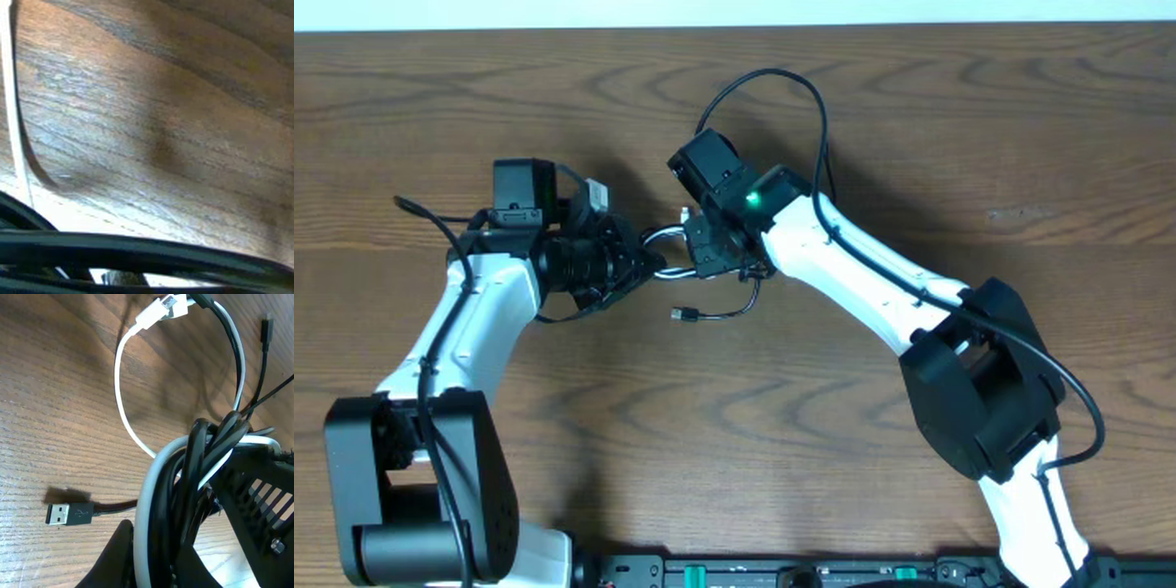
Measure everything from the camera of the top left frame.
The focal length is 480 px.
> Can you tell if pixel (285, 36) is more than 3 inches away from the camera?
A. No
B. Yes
B
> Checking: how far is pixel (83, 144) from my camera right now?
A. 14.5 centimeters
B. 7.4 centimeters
A
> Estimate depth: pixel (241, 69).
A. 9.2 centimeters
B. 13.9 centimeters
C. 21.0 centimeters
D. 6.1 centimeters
B
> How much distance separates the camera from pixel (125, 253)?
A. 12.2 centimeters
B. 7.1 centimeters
B
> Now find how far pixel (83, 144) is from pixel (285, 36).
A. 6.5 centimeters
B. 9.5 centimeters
A
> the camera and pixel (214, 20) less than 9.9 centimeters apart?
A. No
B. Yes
A
